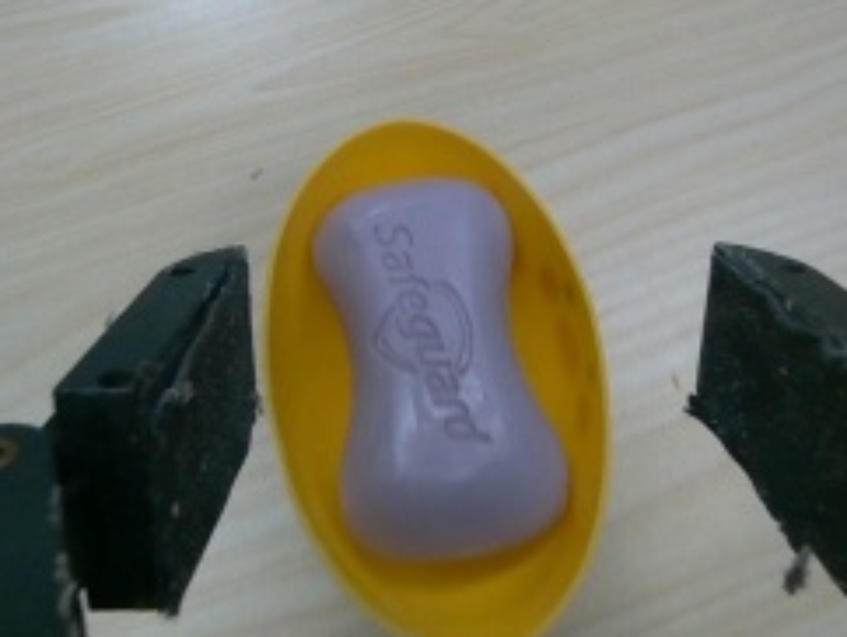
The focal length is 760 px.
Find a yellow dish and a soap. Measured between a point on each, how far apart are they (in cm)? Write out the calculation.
Yellow dish: pixel (467, 607), depth ≈ 15.8 cm
Soap: pixel (453, 456), depth ≈ 15.9 cm
Gap across the image ≈ 3.1 cm
Depth gap = 15.9 − 15.8 = 0.1 cm
Distance = √(gap across the image² + depth gap²) = √(3.1² + 0.1²) = 3.1 cm
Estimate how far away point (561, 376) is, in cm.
18.5
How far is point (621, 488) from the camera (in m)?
0.21
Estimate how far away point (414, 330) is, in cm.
17.1
